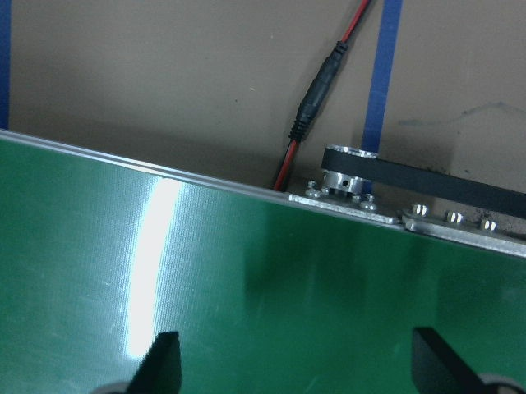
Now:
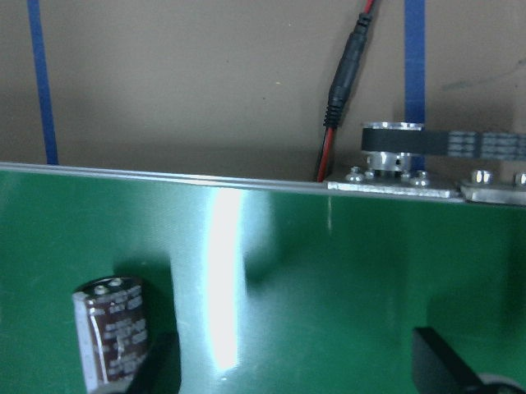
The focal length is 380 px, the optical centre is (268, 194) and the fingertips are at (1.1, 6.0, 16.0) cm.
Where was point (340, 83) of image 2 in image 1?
[310, 101]
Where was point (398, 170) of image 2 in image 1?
[350, 191]
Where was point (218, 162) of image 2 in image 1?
[181, 154]
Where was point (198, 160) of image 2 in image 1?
[161, 149]
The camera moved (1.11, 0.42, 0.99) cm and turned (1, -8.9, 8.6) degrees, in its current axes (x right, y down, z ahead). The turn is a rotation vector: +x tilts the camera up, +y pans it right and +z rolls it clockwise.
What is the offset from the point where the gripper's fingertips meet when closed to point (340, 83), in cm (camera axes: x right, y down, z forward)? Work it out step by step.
Match in image 1: (310, 101)
Lens distortion: small
Corrected for the turn = (310, 101) rotated by (-1, 8.9, -8.6) degrees = (356, 96)
Shift in x = 356 - 340 = 16 px
Pixels from centre = 356 - 268 = 88 px
Depth = (focal length * move right - pixels from centre * move ahead) / shift = (380 * 1.11 - 88 * 0.99) / 16 = (421.8 - 87.12) / 16 = 334.68 / 16 = 20.9 cm
Right of the camera = (x - centre x) * depth / focal length = (340 - 268) * 20.9 / 380 = 4.0 cm
Down from the camera = (y - centre y) * depth / focal length = (83 - 194) * 20.9 / 380 = -6.1 cm
Offset = (right, down, depth) - fingertips = (4.0, -6.1, 20.9) - (1.1, 6.0, 16.0) = (2.9, -12.1, 4.9) cm
Would the fingertips close on that exact spot? no
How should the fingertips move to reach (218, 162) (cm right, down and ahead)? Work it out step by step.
Match in image 1: (181, 154)
Lens distortion: small
Corrected for the turn = (181, 154) rotated by (-1, 8.9, -8.6) degrees = (237, 170)
Shift in x = 237 - 218 = 19 px
Pixels from centre = 237 - 268 = -31 px
Depth = (focal length * move right - pixels from centre * move ahead) / shift = (380 * 1.11 - (-31) * 0.99) / 19 = (421.8 - (-30.69)) / 19 = 452.49 / 19 = 23.8 cm
Right of the camera = (x - centre x) * depth / focal length = (218 - 268) * 23.8 / 380 = -3.1 cm
Down from the camera = (y - centre y) * depth / focal length = (162 - 194) * 23.8 / 380 = -2.0 cm
Offset = (right, down, depth) - fingertips = (-3.1, -2.0, 23.8) - (1.1, 6.0, 16.0) = (-4.2, -8.0, 7.8) cm
Would the fingertips close on that exact spot? no
